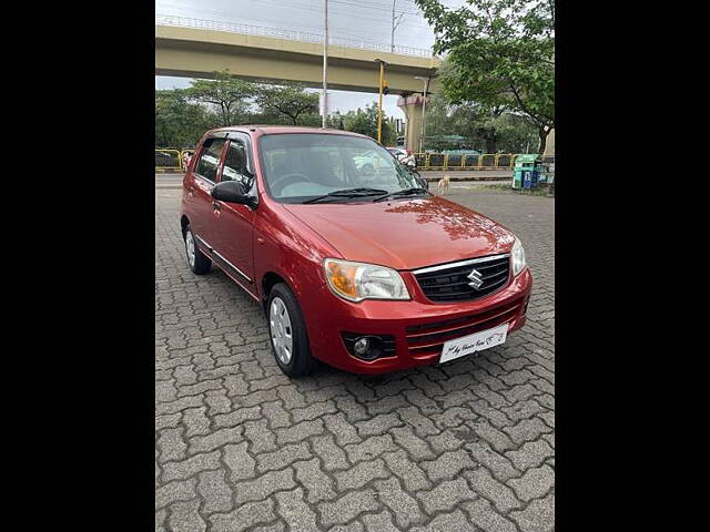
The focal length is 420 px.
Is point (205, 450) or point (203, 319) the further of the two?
point (203, 319)

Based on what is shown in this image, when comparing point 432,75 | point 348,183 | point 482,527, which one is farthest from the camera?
point 432,75

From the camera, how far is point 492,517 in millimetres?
1793

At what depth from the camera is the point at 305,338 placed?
256 centimetres

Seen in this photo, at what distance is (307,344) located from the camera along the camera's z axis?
2.57m

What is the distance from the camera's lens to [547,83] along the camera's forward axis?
11.6m

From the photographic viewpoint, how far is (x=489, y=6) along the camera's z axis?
14.3 meters

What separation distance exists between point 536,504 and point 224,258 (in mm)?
2982

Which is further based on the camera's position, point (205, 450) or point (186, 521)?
point (205, 450)

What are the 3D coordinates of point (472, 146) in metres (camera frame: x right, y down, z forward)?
(12.60, -12.84, 45.53)

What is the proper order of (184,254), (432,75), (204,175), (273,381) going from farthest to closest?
(432,75)
(184,254)
(204,175)
(273,381)

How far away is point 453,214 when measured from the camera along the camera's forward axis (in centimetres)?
309

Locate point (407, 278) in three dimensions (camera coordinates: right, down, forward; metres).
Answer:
(0.29, 0.07, 2.30)

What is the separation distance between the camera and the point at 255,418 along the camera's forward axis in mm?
2418

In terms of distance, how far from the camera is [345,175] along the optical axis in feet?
11.3

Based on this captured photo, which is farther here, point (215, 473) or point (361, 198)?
point (361, 198)

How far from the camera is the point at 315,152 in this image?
3.52 metres

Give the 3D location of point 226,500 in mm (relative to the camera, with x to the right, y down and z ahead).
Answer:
(-562, 1029, 1854)

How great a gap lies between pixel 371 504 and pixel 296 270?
4.22 feet

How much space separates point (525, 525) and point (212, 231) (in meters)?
3.41

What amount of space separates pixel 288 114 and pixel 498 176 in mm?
17662

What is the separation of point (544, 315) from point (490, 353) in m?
1.15

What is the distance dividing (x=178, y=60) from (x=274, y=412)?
31585 mm
